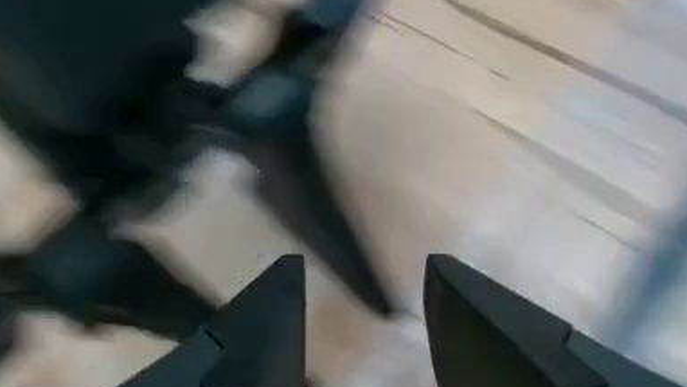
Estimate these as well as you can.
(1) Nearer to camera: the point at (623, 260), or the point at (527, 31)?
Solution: The point at (623, 260).
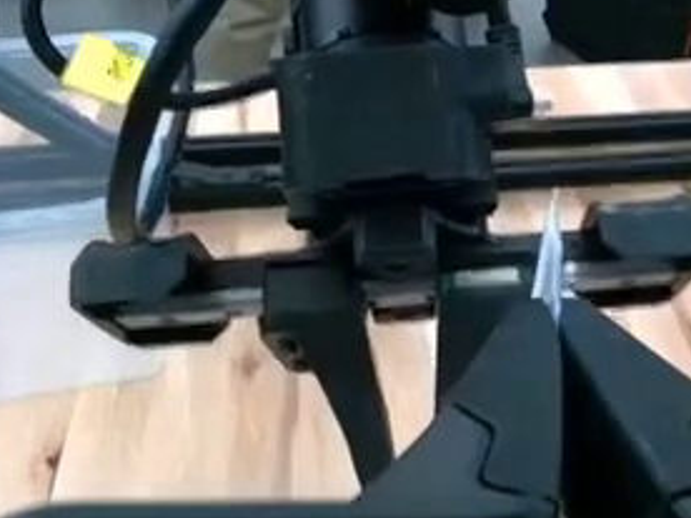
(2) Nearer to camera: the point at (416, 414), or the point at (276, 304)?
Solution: The point at (276, 304).
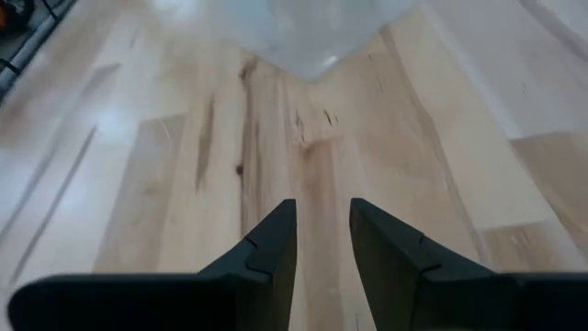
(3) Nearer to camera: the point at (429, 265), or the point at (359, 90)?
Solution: The point at (429, 265).
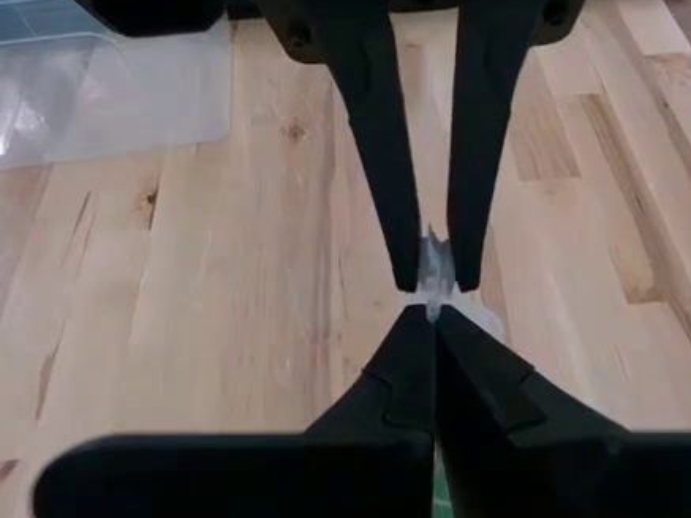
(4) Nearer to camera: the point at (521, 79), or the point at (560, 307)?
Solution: The point at (560, 307).
